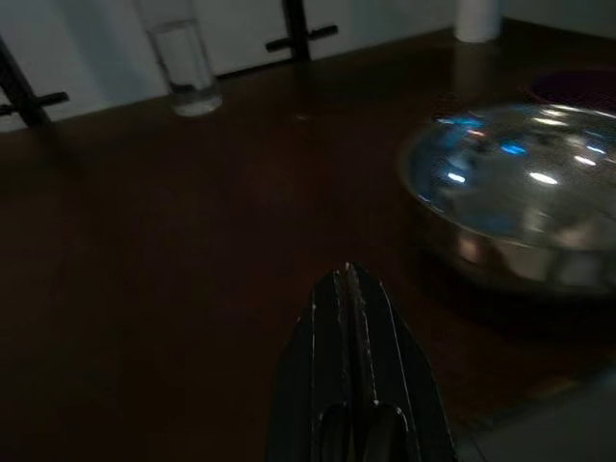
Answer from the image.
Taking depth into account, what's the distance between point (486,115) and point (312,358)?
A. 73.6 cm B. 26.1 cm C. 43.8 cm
B

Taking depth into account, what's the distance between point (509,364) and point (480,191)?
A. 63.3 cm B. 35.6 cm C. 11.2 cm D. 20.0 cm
C

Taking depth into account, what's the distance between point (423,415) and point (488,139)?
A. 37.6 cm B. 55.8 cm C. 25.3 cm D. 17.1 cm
C

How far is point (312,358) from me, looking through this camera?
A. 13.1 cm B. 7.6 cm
B

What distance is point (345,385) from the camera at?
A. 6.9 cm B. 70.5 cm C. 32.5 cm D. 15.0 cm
A

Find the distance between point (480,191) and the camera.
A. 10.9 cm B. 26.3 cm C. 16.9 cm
B

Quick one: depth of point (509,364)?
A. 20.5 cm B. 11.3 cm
A

